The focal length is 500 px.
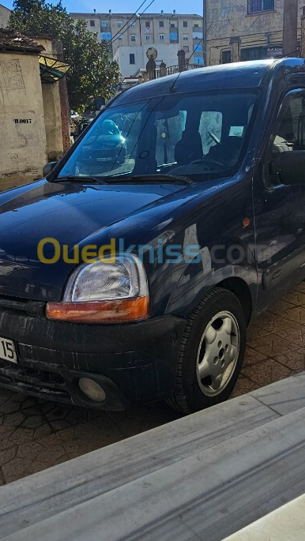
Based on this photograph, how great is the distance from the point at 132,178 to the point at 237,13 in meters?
25.1

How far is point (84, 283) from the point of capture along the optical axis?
2.18 m

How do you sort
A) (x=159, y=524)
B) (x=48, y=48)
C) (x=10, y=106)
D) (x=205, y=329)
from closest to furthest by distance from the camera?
(x=159, y=524) < (x=205, y=329) < (x=10, y=106) < (x=48, y=48)

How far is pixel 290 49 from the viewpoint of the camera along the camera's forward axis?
382 inches

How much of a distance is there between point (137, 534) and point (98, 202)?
1.66 metres

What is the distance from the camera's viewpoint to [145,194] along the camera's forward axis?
2.69 meters

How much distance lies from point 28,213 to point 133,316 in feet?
3.21

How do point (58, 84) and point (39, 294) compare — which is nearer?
point (39, 294)

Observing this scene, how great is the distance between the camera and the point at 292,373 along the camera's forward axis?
10.1 ft

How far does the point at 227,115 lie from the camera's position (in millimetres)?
3089

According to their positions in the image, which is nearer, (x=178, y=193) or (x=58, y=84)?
(x=178, y=193)

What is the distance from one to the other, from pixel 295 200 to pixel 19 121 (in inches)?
353

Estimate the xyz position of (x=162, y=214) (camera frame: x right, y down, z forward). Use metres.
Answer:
(0.05, -0.27, 2.34)

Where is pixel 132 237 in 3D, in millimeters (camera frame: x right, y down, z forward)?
(-90, -150, 2219)

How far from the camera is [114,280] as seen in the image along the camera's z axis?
2.17 metres

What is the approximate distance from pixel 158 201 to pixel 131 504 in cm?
140

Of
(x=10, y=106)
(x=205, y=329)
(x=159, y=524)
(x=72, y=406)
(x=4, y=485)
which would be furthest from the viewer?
(x=10, y=106)

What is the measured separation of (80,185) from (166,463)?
6.01ft

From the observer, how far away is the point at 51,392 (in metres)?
2.33

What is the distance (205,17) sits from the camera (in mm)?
25346

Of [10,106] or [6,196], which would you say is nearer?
[6,196]

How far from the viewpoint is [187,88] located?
340 centimetres

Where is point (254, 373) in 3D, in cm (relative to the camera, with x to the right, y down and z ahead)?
(63, 64, 313)
